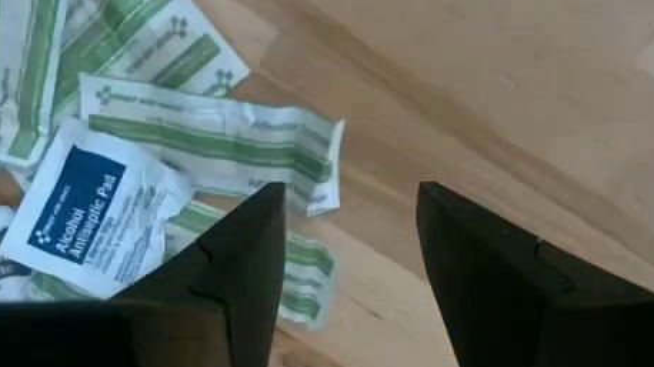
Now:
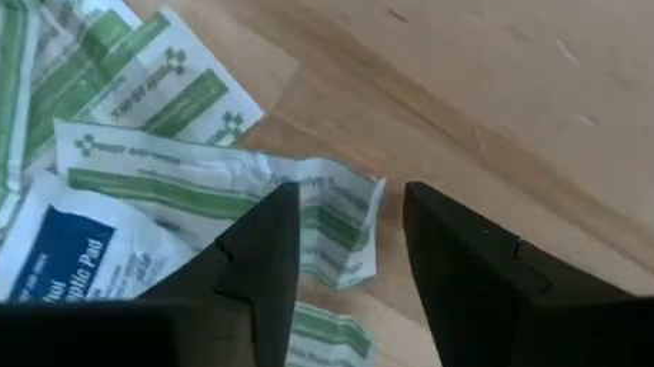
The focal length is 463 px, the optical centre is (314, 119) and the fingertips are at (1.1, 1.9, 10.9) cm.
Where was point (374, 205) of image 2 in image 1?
[335, 144]
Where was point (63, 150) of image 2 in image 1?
[86, 100]
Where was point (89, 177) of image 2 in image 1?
[106, 122]
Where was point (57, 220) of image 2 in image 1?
[79, 157]
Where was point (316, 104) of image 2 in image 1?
[291, 64]
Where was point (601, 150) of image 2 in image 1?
[520, 105]
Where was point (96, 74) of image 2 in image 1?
[114, 37]
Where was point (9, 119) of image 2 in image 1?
[42, 73]
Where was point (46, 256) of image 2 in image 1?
[69, 187]
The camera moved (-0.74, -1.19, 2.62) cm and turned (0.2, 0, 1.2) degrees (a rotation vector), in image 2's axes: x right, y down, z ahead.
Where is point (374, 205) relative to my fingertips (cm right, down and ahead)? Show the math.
Match in image 1: (335, 144)
Lens distortion: small
With the camera's turn undone = (335, 144) rotated by (-0.2, 0, -1.2) degrees = (336, 145)
Shift in y = 145 − 205 = -60 px
Pixels from centre = 145 − 119 = 26 px
Depth = (focal length × move down − pixels from centre × move ahead) / shift = (463 × (-1.19) − 26 × 2.62) / (-60) = (-550.97 − 68.12) / (-60) = -619.09 / (-60) = 10.3 cm
Right of the camera = (x − centre x) × depth / focal length = (374 − 314) × 10.3 / 463 = 1.3 cm
Down from the camera = (y − centre y) × depth / focal length = (205 − 119) × 10.3 / 463 = 1.9 cm
From the fingertips = (right, down, depth) − fingertips = (1.3, 1.9, 10.3) − (1.1, 1.9, 10.9) = (0.2, 0.0, -0.6) cm
Is that point where the fingertips would close? yes
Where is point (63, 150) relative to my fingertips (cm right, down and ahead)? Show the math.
Match in image 1: (86, 100)
Lens distortion: small
With the camera's turn undone = (86, 100) rotated by (-0.2, 0, -1.2) degrees = (86, 106)
Shift in y = 106 − 150 = -44 px
Pixels from centre = 106 − 119 = -13 px
Depth = (focal length × move down − pixels from centre × move ahead) / shift = (463 × (-1.19) − (-13) × 2.62) / (-44) = (-550.97 − (-34.06)) / (-44) = -516.91 / (-44) = 11.7 cm
Right of the camera = (x − centre x) × depth / focal length = (63 − 314) × 11.7 / 463 = -6.3 cm
Down from the camera = (y − centre y) × depth / focal length = (150 − 119) × 11.7 / 463 = 0.8 cm
From the fingertips = (right, down, depth) − fingertips = (-6.3, 0.8, 11.7) − (1.1, 1.9, 10.9) = (-7.4, -1.1, 0.8) cm
Is that point where the fingertips would close? no
